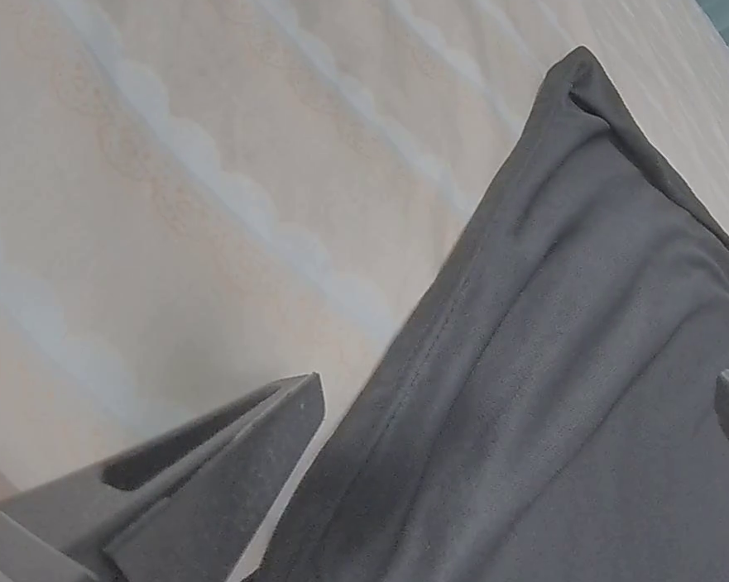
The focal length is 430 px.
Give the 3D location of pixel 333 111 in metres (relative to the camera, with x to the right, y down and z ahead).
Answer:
(-0.017, -0.079, 0.187)

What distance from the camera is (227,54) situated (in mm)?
167

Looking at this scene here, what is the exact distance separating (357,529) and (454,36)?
25.8cm

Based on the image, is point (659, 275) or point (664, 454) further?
point (659, 275)

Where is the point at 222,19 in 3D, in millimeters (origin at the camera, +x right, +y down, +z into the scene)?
(-69, -110, 166)

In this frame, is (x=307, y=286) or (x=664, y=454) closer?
(x=307, y=286)

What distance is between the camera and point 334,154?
18.4cm

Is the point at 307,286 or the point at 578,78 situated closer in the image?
the point at 307,286

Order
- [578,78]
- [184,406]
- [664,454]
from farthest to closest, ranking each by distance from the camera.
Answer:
[578,78] → [664,454] → [184,406]

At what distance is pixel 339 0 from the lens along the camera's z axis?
197 mm

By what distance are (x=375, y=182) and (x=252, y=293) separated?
0.072 meters

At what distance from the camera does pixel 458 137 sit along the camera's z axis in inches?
8.54

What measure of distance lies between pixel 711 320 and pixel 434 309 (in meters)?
0.290

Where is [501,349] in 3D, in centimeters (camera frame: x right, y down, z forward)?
(6.0, 2.8, 19.3)

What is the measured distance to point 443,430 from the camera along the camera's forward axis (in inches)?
6.81

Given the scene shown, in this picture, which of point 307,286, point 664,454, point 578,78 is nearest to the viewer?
point 307,286

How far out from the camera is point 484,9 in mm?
250

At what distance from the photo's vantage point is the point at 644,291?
25.7cm

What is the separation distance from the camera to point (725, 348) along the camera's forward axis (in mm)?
303

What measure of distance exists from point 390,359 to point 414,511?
0.059 metres

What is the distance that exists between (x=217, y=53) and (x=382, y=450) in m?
0.167

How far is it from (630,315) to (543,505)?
135 millimetres

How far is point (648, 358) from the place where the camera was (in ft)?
0.799
